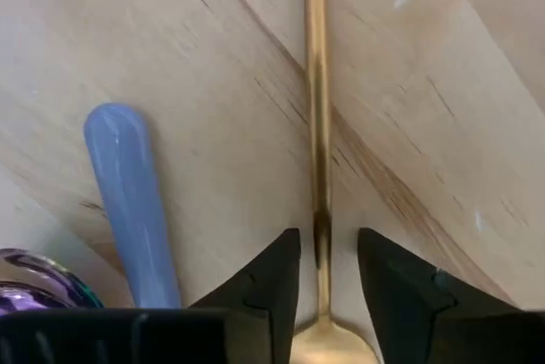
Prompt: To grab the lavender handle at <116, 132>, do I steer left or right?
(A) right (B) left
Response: (B) left

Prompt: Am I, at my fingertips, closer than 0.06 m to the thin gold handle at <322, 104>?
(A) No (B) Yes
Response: (B) Yes

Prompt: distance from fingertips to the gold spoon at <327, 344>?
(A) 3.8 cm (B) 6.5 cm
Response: (A) 3.8 cm

